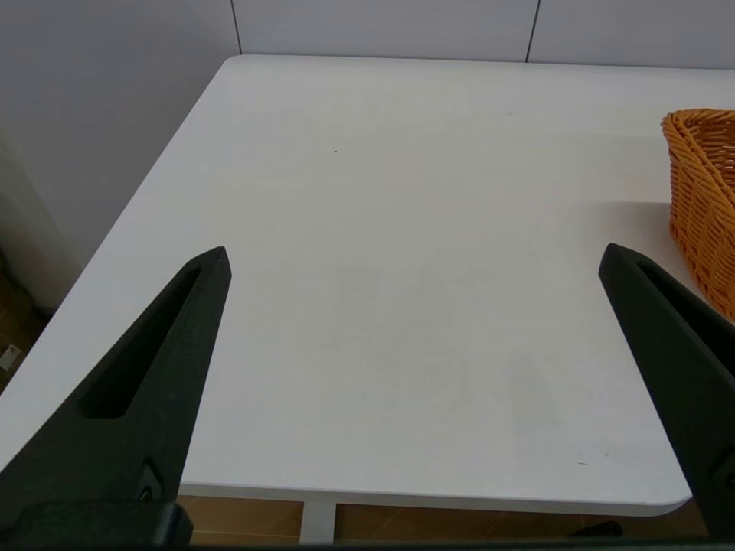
true distance the point at column 368, row 97 to the point at column 4, row 329 = 0.896 m.
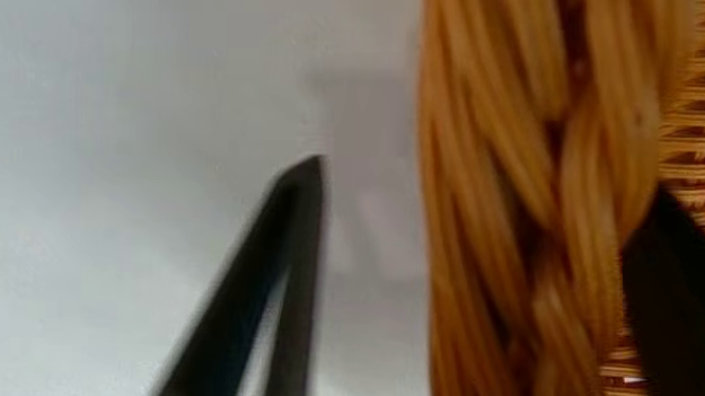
true distance the point at column 372, row 380 to the point at column 228, row 86 = 0.093 m.
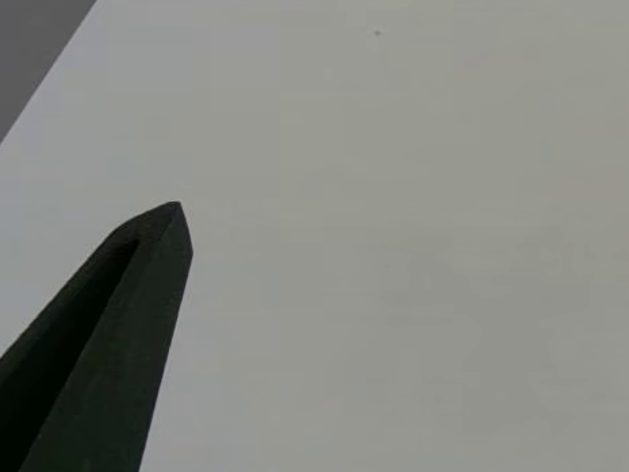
true distance the point at column 602, row 413 to the point at column 571, row 265 = 0.077 m.
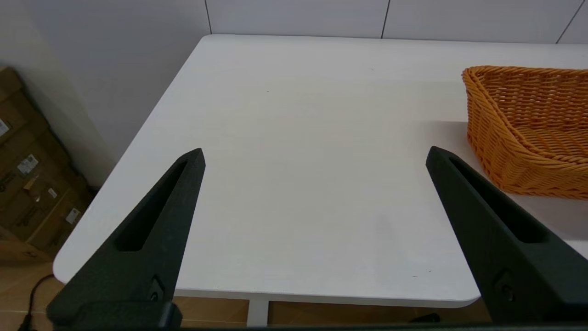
true distance the point at column 475, row 26 to the point at column 443, row 179 = 0.728 m.
